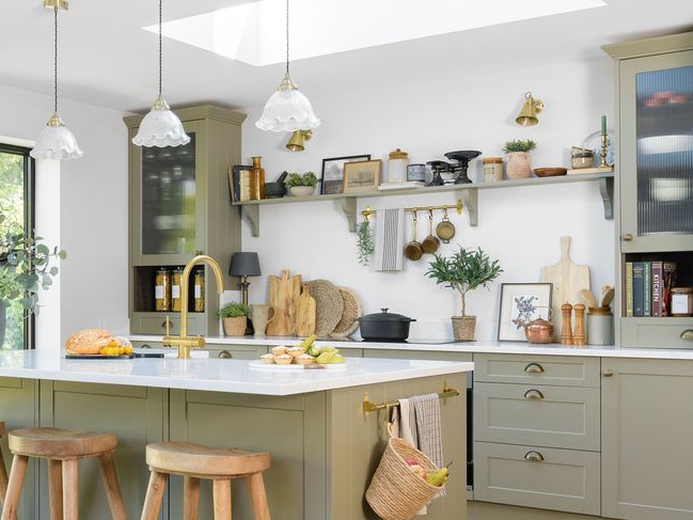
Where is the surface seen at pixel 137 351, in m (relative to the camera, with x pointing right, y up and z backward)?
(-0.94, -0.41, -4.22)

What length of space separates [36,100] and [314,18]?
190 centimetres

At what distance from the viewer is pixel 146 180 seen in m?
6.55

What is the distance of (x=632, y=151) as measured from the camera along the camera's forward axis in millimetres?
5008

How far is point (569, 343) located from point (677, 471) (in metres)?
0.94

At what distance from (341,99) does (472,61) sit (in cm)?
111

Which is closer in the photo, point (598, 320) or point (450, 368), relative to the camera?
point (450, 368)

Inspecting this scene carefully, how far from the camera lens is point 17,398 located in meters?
3.79

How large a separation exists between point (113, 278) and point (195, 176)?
909 millimetres

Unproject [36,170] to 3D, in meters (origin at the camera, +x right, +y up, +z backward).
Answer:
(-2.05, 0.60, -6.16)

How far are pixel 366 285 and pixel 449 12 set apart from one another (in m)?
1.89

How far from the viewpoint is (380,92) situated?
20.3 ft

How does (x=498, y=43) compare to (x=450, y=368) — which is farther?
(x=498, y=43)

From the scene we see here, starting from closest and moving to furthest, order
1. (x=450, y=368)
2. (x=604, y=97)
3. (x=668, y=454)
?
(x=450, y=368), (x=668, y=454), (x=604, y=97)

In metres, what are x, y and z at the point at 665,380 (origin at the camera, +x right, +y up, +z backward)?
(1.47, -0.56, -4.68)

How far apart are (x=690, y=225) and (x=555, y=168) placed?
833 mm

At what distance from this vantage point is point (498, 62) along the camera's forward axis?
555 cm

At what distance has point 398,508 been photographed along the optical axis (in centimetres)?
307

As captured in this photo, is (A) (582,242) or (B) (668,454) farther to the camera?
(A) (582,242)

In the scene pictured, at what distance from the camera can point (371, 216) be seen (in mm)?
6131

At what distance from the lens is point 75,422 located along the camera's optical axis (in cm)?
362

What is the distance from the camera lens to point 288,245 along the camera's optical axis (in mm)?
6471

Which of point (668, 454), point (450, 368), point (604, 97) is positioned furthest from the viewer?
point (604, 97)
